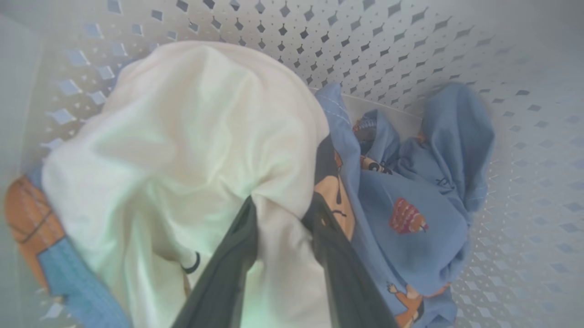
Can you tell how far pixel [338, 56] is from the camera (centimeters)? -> 12.0 cm
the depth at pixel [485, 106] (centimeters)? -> 13.2 cm
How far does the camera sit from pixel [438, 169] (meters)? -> 0.137 m
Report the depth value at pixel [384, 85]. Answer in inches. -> 5.6 in
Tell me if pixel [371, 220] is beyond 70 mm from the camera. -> Yes
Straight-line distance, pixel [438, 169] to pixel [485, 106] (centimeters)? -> 4.6 cm
